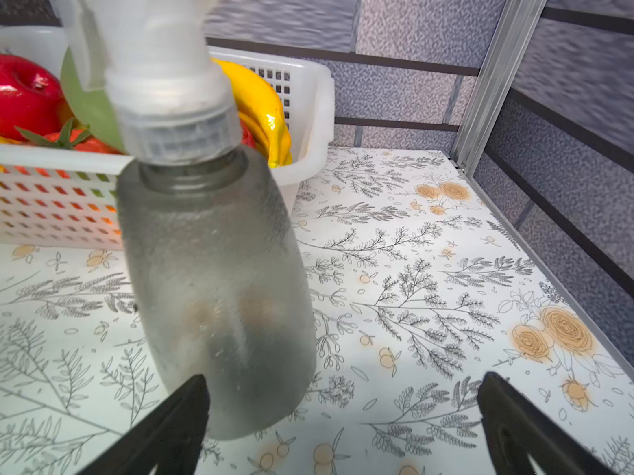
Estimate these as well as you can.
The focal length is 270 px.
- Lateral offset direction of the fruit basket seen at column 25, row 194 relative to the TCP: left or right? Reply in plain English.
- Left.
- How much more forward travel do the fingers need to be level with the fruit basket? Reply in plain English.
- Estimated 10.8 centimeters.
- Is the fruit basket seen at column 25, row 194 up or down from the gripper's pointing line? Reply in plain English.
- It's up in the gripper's frame.
